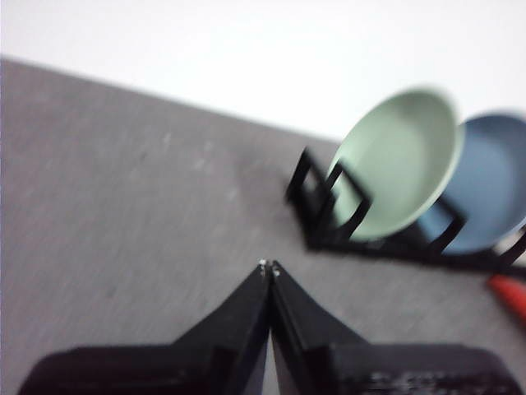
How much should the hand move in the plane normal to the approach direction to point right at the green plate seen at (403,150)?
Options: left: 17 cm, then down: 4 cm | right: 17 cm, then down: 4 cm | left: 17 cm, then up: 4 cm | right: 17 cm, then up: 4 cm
right: 17 cm, then down: 4 cm
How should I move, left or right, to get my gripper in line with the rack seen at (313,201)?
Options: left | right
right
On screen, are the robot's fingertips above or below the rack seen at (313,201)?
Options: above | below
below
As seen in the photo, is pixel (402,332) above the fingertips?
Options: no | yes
no
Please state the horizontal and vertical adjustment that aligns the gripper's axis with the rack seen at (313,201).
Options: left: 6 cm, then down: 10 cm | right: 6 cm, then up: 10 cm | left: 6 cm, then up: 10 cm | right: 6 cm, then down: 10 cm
right: 6 cm, then down: 10 cm
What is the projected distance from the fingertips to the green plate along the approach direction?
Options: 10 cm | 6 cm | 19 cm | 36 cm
36 cm
